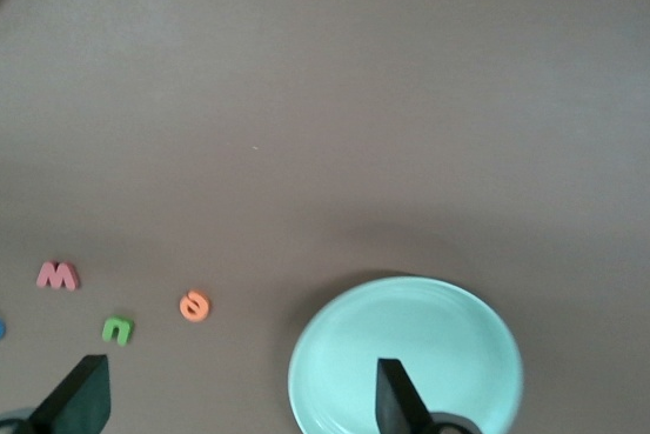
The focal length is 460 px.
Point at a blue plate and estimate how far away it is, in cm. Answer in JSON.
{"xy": [455, 347], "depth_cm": 40.3}
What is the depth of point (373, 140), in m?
0.380
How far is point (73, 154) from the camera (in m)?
0.396
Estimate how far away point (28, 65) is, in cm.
38.3
